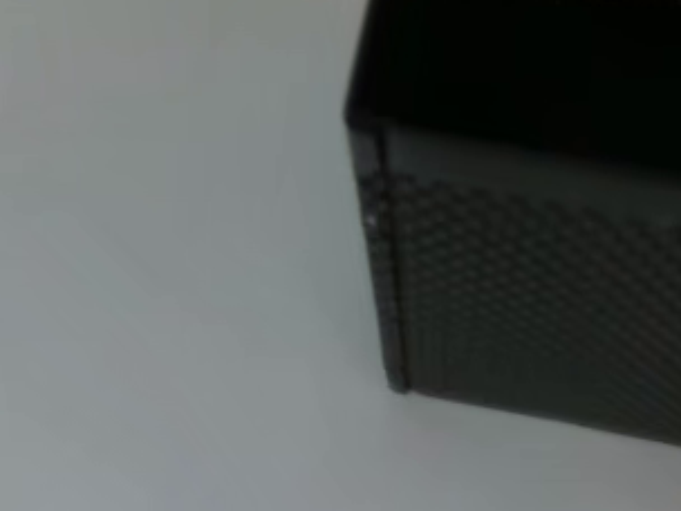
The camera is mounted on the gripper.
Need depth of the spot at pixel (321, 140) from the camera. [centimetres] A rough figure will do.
23 centimetres
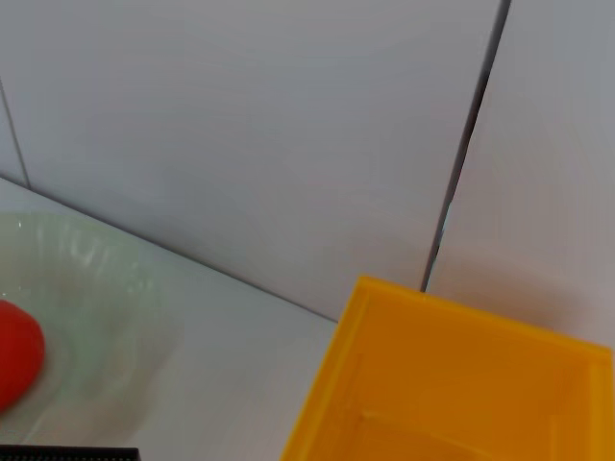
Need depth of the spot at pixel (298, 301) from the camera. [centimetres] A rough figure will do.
48 centimetres
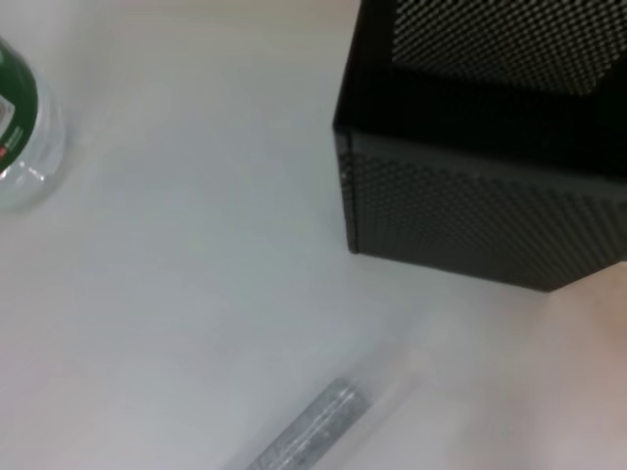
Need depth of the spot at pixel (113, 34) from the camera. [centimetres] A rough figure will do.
24 centimetres
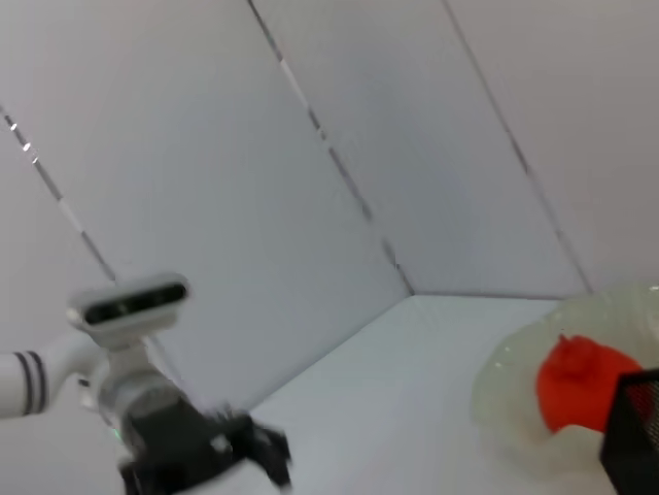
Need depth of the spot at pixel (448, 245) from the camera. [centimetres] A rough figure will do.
87 centimetres
